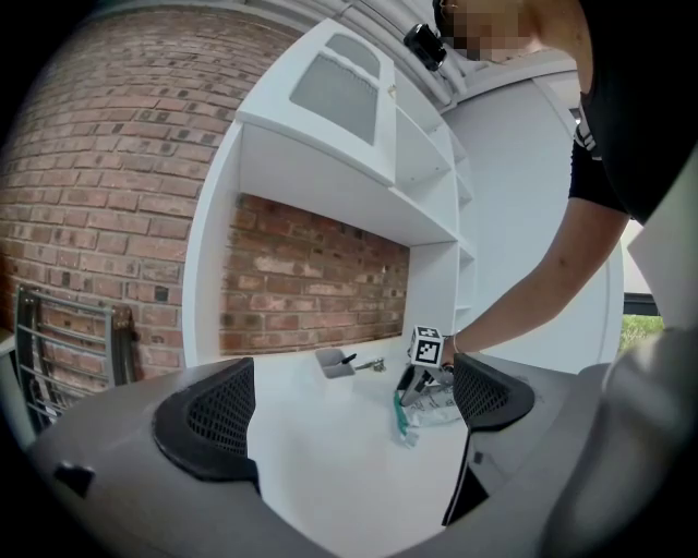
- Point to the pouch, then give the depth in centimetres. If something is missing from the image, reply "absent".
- (431, 410), 28.8 centimetres
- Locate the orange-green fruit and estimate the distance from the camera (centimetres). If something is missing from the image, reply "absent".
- absent
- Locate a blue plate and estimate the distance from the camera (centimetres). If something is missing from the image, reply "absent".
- absent
